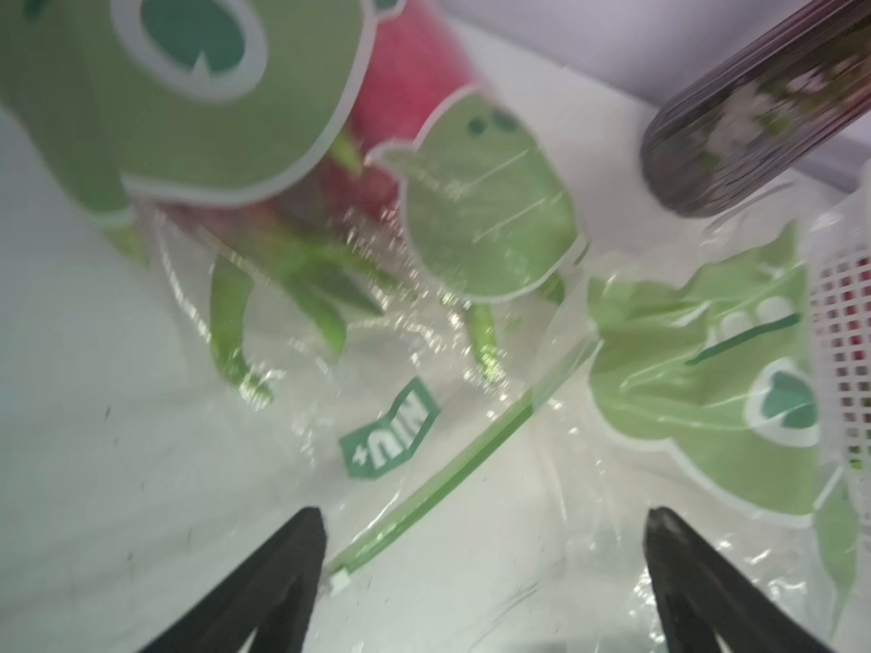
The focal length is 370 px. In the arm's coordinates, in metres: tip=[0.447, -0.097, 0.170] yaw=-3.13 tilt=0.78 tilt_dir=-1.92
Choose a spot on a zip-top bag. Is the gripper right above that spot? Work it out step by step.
Zip-top bag: at (372, 361)
Going straight down, the gripper lands at: (415, 466)
Error right in the image ≈ -0.030 m
Error up in the image ≈ 0.060 m
Image right, in the arm's axes = (cos(yaw), sin(yaw)) = (cos(-3.13), sin(-3.13)) = (-1.000, -0.012)
Image up, in the arm's axes = (-sin(yaw), cos(yaw)) = (0.012, -1.000)
Move = error right × image right + error up × image up = -0.030 × (-1.000, -0.012) + 0.060 × (0.012, -1.000) = (0.031, -0.060) m
Goal = tip + move = (0.447, -0.097) + (0.031, -0.060) = (0.478, -0.157) m
Distance to move = √(0.031² + (-0.060)²) = 0.068 m
Lined up (within 0.02 m)? 0.068 ≥ 0.02, so no
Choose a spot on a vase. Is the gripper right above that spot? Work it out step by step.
Vase: at (767, 124)
Going straight down, the gripper lands at: (415, 466)
Error right in the image ≈ 0.213 m
Error up in the image ≈ 0.209 m
Image right, in the arm's axes = (cos(yaw), sin(yaw)) = (cos(-3.13), sin(-3.13)) = (-1.000, -0.012)
Image up, in the arm's axes = (-sin(yaw), cos(yaw)) = (0.012, -1.000)
Move = error right × image right + error up × image up = 0.213 × (-1.000, -0.012) + 0.209 × (0.012, -1.000) = (-0.210, -0.212) m
Goal = tip + move = (0.447, -0.097) + (-0.210, -0.212) = (0.237, -0.309) m
Distance to move = √((-0.210)² + (-0.212)²) = 0.298 m
Lined up (within 0.02 m)? 0.298 ≥ 0.02, so no
